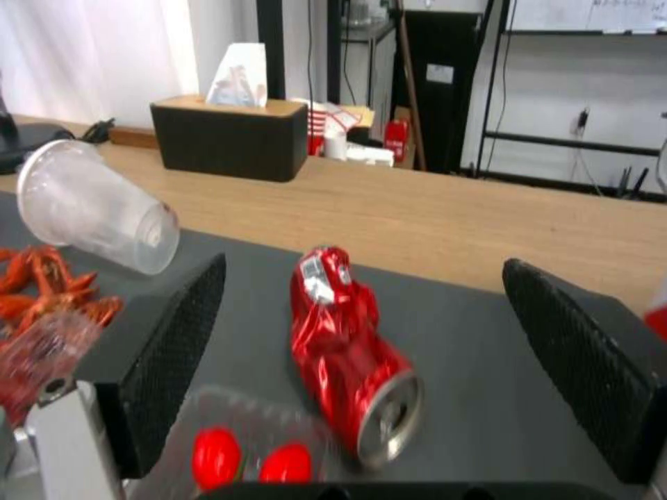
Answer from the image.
Query: Which object lies further away from the lens, the surface at x=415, y=319 or the surface at x=153, y=94?
Result: the surface at x=153, y=94
Query: What's farther from the viewpoint: the surface at x=494, y=376 or the surface at x=406, y=63?
Result: the surface at x=406, y=63
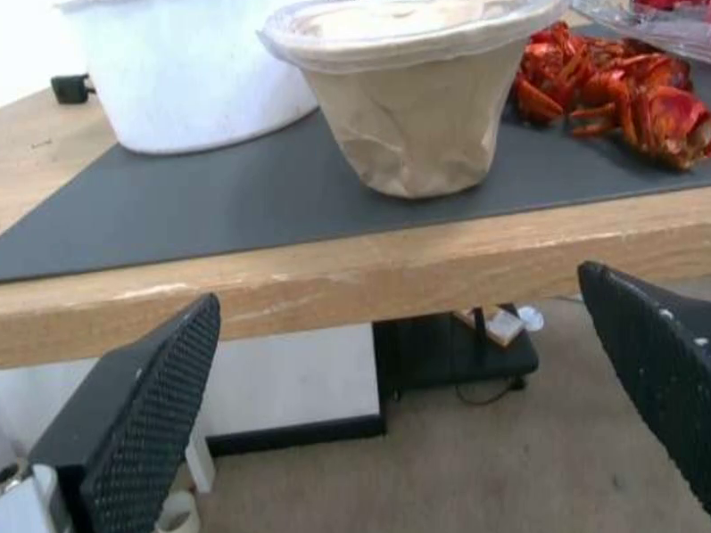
Query: Which object lies further away from the lens, the surface at x=297, y=281 or the surface at x=130, y=507?
Result: the surface at x=297, y=281
Query: What's farther from the viewpoint: the surface at x=591, y=168 or the surface at x=559, y=371?
Result: the surface at x=559, y=371
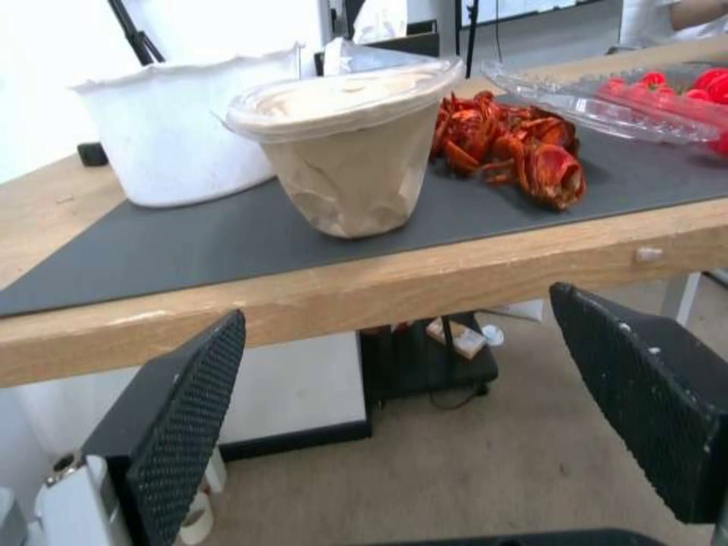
Query: Which object lies further away from the lens, the surface at x=484, y=362 or the surface at x=177, y=506?
Result: the surface at x=484, y=362
Query: What's farther from the viewpoint: the surface at x=717, y=384 or the surface at x=271, y=327?
Result: the surface at x=271, y=327
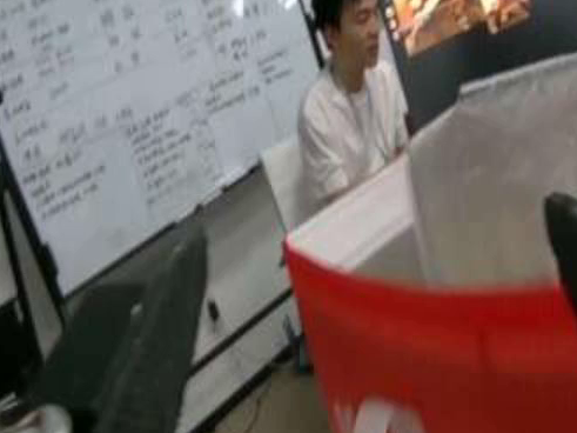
Query: Which object lies further away from the lens, the surface at x=168, y=201 or the surface at x=241, y=257?
Result: the surface at x=241, y=257
Query: What's farther from the viewpoint: the surface at x=550, y=348 or the surface at x=88, y=162?
Result: the surface at x=88, y=162
